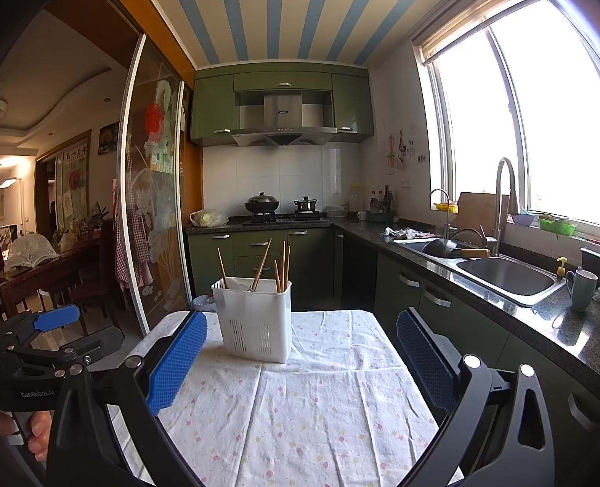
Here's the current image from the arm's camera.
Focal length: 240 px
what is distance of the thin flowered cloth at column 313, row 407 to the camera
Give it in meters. ~0.304 m
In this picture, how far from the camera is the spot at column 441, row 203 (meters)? ~1.361 m
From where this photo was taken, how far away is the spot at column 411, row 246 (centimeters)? ~108.1 cm
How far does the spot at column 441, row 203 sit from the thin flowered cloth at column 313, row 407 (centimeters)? ~150.5 cm
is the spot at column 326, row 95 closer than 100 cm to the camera nope
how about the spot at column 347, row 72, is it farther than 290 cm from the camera nope
